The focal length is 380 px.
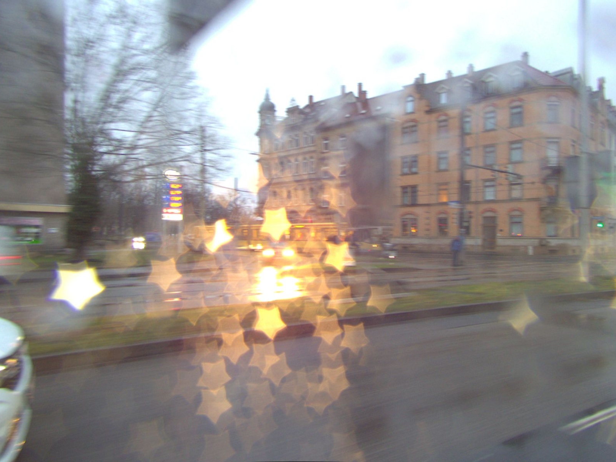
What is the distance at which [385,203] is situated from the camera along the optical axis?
7.28m

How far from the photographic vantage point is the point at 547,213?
120 feet

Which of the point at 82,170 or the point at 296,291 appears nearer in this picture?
the point at 296,291

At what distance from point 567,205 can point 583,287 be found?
336 centimetres

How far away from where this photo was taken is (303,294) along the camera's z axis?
758 cm

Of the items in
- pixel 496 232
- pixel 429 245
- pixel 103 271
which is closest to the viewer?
pixel 103 271

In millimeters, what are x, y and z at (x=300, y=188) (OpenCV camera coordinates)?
(-1171, -5799, 54268)

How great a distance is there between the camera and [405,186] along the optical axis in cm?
4384

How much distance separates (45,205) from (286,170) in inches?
1210

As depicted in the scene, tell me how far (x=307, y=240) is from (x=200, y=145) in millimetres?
19479

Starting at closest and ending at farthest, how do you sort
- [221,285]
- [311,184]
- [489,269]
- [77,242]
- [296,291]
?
[296,291], [489,269], [221,285], [77,242], [311,184]

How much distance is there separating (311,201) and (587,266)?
42688 mm

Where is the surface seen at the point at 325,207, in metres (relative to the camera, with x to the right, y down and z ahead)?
(2.27, -3.01, 51.22)

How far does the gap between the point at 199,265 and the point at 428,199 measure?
29.7 metres

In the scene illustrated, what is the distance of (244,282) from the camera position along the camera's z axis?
12.4m

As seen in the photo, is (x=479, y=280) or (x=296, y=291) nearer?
(x=296, y=291)

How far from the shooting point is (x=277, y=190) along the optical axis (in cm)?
5689

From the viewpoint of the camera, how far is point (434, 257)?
42.1m

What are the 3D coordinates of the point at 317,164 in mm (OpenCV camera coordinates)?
(1226, -8678, 52051)

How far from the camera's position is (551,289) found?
915 cm

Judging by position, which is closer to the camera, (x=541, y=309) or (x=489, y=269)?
(x=541, y=309)

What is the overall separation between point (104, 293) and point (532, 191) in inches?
1491

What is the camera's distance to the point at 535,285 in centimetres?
932
